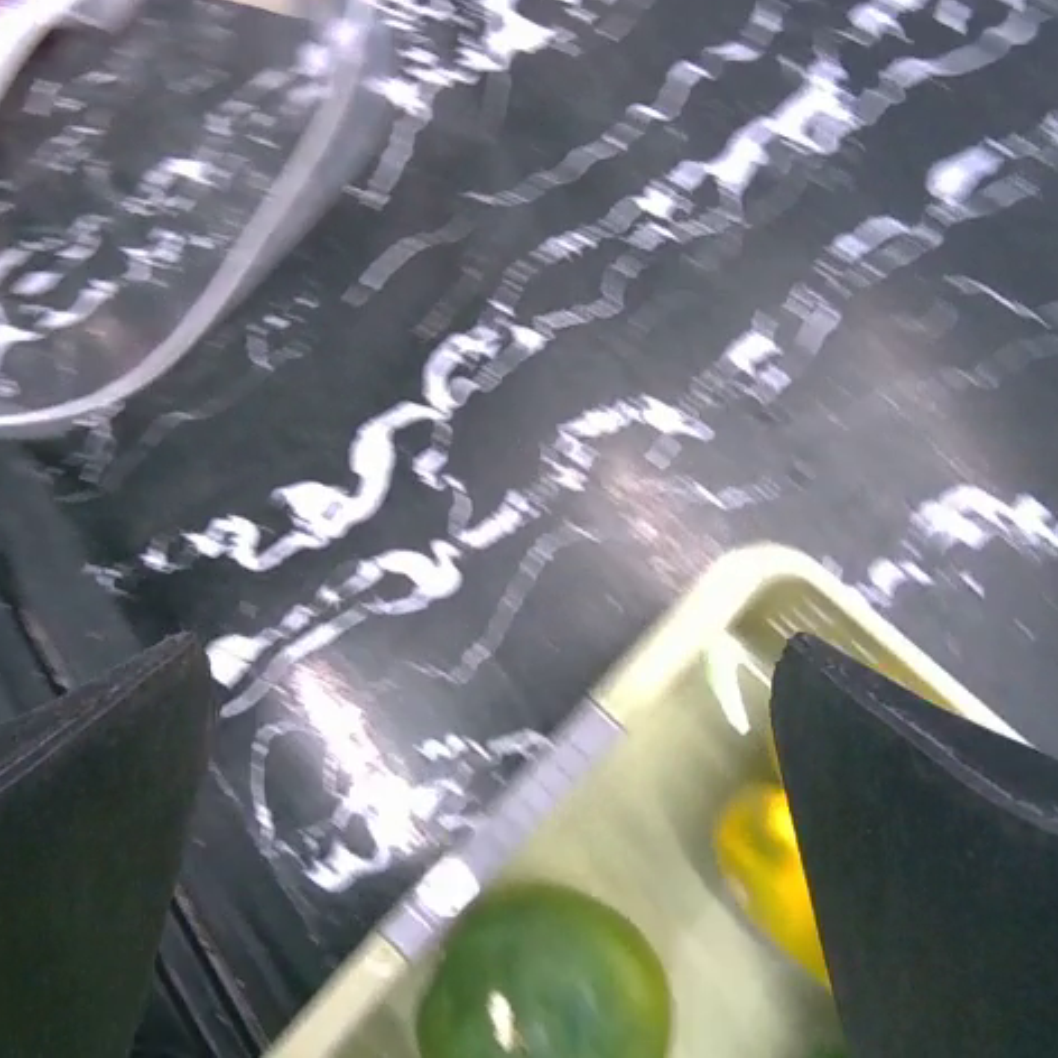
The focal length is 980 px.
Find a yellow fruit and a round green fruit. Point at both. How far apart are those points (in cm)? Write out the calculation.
Yellow fruit: at (756, 843), depth ≈ 28.6 cm
Round green fruit: at (552, 978), depth ≈ 26.7 cm
Difference across the image ≈ 6.9 cm
Depth difference = 28.6 - 26.7 = 1.9 cm
Straight-line distance = sqrt(difference across the image^2 + depth difference^2) = sqrt(6.9^2 + 1.9^2) = 7.2 cm
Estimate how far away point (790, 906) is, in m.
0.279
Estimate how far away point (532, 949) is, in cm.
26.8
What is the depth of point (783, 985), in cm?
30.7
